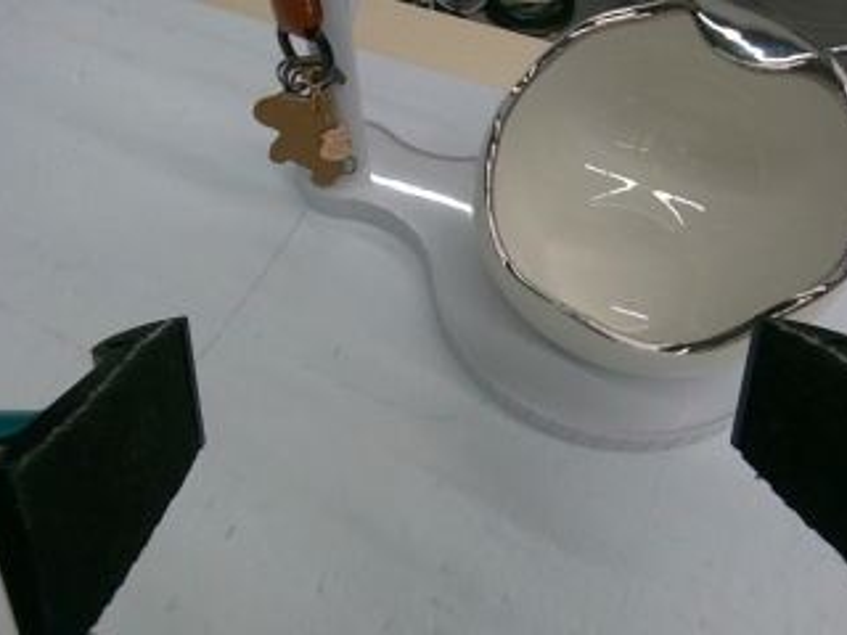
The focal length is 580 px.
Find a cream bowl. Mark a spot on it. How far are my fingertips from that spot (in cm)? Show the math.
Where the fingertips would meet: pixel (449, 361), depth ≈ 11.2 cm
Cream bowl: pixel (678, 191), depth ≈ 24.7 cm
Forward = object depth - fingertip depth = 24.7 - 11.2 = 13.5 cm
Right of the fingertips ≈ 11.0 cm
Down from the fingertips ≈ -6.3 cm
Distance = √(forward² + right² + down²) = √(13.5² + 11.0² + (-6.3)²) = 18.5 cm
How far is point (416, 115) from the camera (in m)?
0.335
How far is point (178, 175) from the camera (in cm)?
32.1
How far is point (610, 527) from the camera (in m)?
0.226
